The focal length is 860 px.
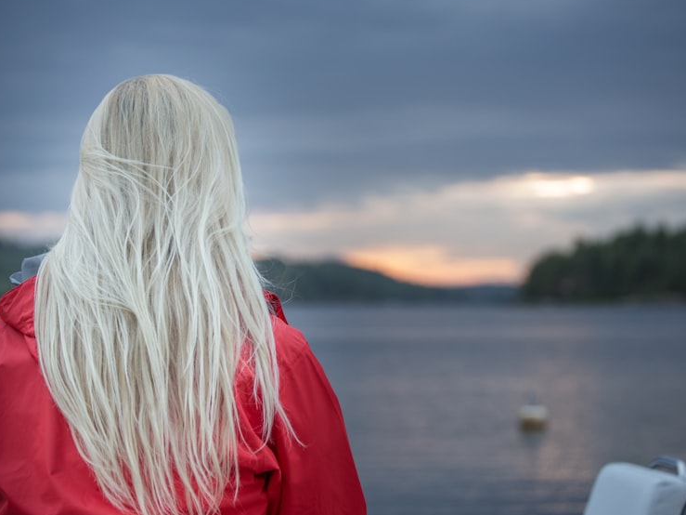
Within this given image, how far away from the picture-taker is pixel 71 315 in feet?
5.49

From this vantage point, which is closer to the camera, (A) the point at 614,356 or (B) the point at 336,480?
(B) the point at 336,480

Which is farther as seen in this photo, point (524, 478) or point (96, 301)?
point (524, 478)

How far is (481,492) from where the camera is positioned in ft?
66.5

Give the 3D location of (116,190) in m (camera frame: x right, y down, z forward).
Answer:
(-0.47, -0.14, 1.77)

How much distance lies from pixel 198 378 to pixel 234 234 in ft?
0.99

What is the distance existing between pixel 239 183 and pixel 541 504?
18.6 metres

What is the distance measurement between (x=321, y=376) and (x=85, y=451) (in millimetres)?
493

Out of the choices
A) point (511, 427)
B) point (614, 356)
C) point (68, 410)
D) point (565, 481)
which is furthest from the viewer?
point (614, 356)

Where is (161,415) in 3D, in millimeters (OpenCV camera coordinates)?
(-360, 312, 1700)

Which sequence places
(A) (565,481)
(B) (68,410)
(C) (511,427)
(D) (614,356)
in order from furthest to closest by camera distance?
(D) (614,356) → (C) (511,427) → (A) (565,481) → (B) (68,410)

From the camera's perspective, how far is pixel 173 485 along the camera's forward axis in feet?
5.66

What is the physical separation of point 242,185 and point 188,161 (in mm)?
135

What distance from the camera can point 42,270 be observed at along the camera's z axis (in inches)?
69.2

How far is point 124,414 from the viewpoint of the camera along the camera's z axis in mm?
1691

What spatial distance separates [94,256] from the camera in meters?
1.72

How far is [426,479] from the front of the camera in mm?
21761

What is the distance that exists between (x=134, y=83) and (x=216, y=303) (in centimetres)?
55

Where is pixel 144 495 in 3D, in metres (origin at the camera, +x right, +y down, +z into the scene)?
(-0.39, 0.47, 1.69)

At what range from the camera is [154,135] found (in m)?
1.82

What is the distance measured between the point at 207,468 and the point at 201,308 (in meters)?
0.33

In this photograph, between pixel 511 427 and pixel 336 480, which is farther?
pixel 511 427

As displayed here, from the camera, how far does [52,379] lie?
1.65 metres
